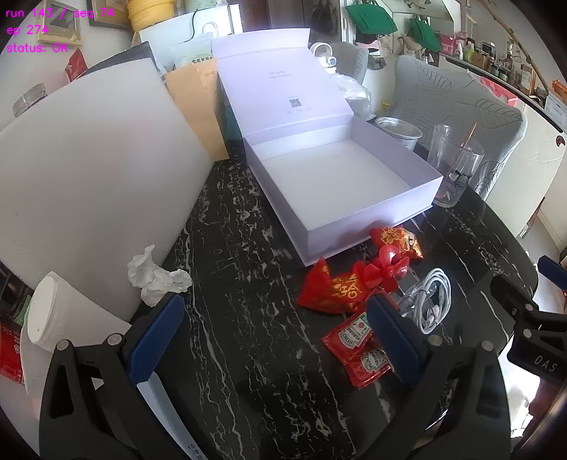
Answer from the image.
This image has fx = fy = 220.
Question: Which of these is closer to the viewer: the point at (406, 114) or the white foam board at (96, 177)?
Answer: white foam board at (96, 177)

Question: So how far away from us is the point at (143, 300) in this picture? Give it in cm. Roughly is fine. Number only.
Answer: 22

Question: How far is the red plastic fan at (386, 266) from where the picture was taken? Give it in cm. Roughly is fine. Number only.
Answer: 19

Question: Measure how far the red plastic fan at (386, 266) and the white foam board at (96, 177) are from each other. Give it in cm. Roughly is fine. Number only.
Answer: 30

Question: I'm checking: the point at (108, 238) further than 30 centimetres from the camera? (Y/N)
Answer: N

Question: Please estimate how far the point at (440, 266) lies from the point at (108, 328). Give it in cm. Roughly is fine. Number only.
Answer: 37

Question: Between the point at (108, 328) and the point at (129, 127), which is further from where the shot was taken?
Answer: point at (129, 127)

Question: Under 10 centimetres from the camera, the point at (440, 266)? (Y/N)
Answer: N

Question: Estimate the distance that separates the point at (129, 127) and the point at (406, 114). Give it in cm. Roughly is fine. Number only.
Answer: 69

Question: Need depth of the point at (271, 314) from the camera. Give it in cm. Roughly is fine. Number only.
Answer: 21

